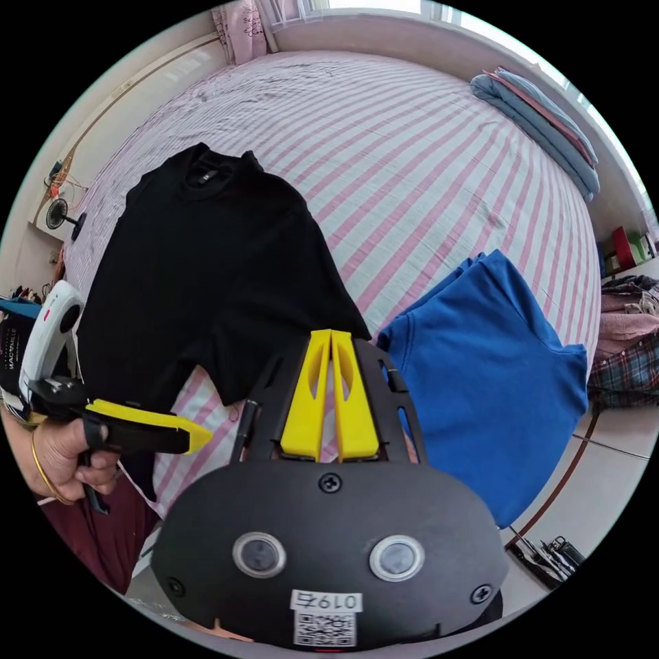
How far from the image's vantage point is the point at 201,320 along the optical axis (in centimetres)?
22.7

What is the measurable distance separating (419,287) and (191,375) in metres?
0.33

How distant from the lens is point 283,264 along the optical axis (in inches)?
8.75

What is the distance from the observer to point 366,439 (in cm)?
6.2

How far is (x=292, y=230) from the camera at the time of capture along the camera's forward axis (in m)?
0.22

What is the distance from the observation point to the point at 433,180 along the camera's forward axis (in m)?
0.22

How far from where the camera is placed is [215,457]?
0.21m

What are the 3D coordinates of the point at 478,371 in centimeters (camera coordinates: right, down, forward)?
(16.2, 4.1, 17.5)

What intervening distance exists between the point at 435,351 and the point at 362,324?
0.279 ft

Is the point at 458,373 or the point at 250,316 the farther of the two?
the point at 250,316

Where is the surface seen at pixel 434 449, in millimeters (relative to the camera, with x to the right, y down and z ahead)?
(112, 125, 170)

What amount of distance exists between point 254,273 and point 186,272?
0.13 metres

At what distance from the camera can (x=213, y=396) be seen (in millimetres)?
224

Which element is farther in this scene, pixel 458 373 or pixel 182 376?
pixel 182 376

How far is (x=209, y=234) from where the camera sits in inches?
9.30

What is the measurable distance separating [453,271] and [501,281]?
6.1 cm

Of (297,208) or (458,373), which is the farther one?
(297,208)

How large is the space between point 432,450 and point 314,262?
0.838 ft

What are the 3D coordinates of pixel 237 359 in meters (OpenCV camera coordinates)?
(-0.117, 0.030, 0.217)

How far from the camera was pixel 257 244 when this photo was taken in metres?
0.23

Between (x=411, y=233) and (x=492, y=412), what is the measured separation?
0.799 ft
